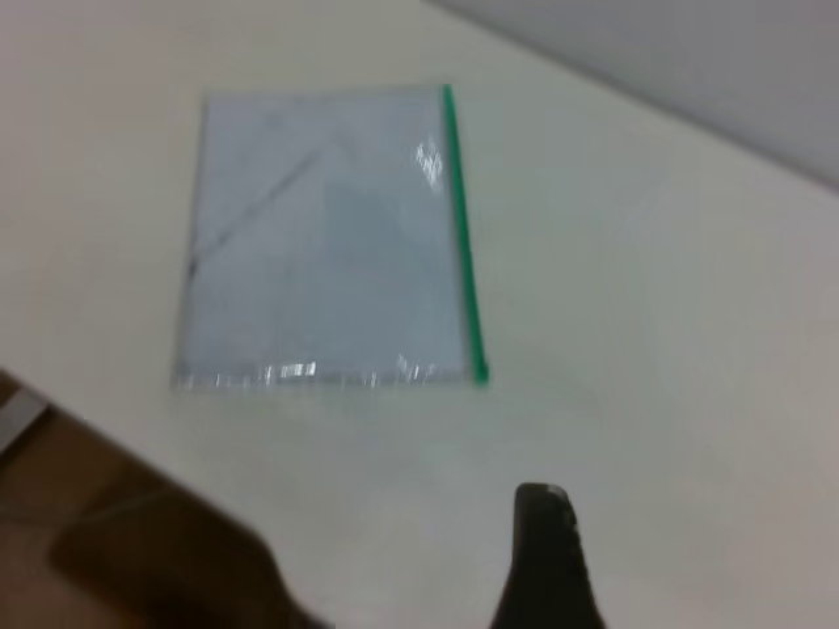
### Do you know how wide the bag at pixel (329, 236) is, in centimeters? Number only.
23.4

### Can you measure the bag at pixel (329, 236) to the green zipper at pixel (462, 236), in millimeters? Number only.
114

